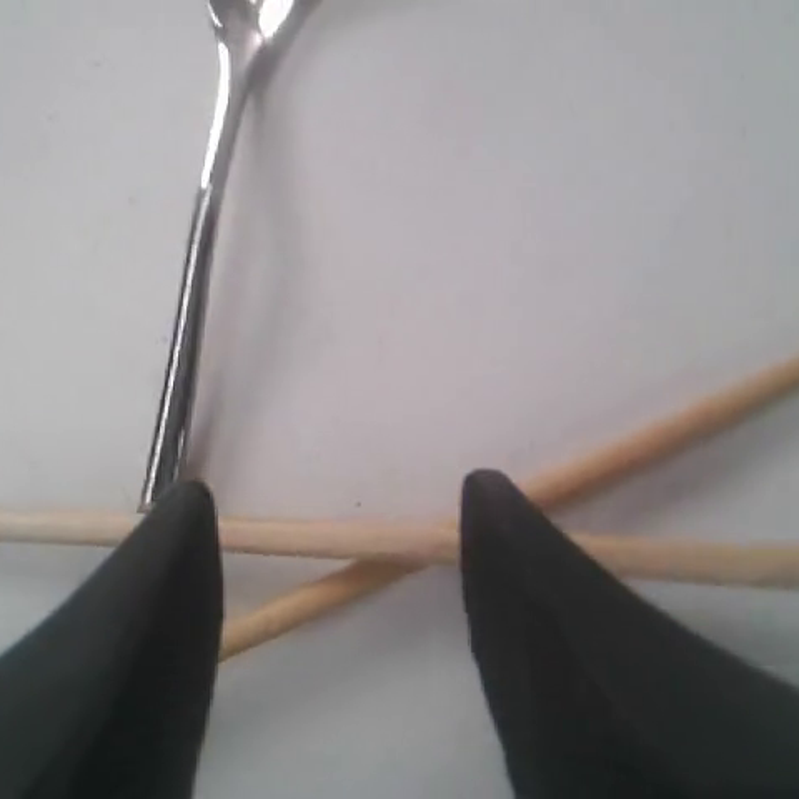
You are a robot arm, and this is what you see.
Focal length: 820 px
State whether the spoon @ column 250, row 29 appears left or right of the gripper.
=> From what I can see, left.
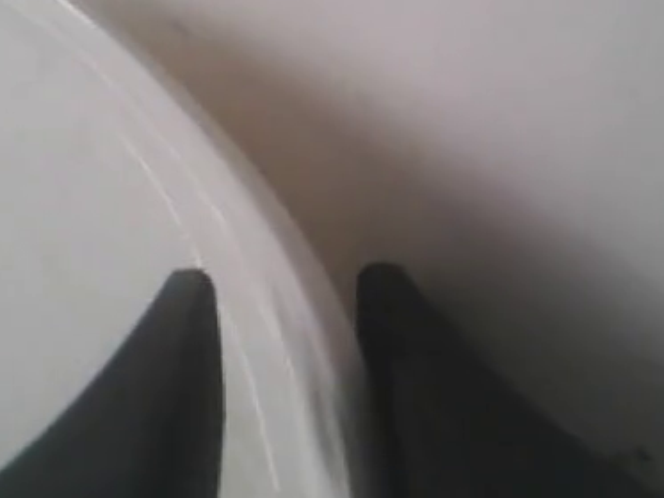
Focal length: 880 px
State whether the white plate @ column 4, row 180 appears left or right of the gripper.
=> From what I can see, left.
